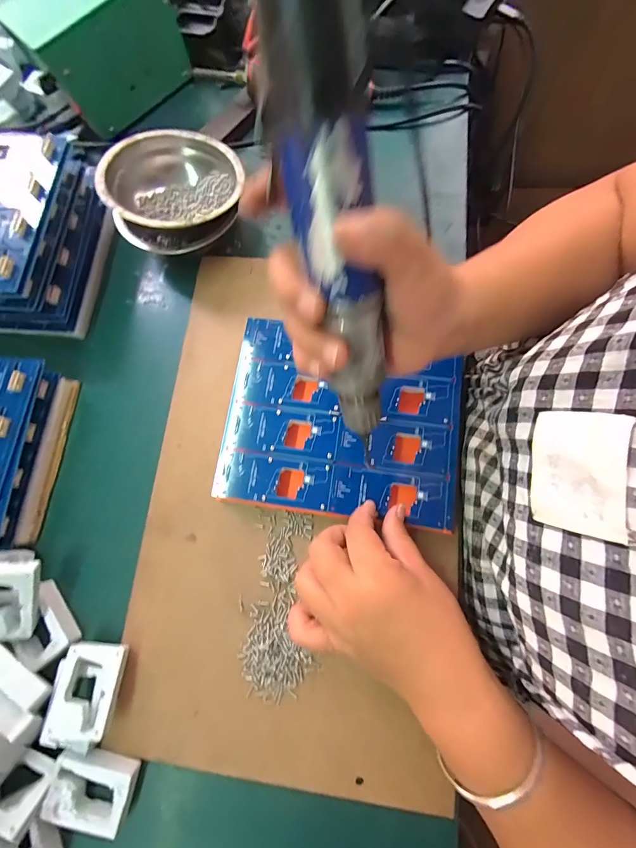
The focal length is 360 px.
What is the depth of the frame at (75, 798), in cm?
26.0
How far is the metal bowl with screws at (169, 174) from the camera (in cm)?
34.6
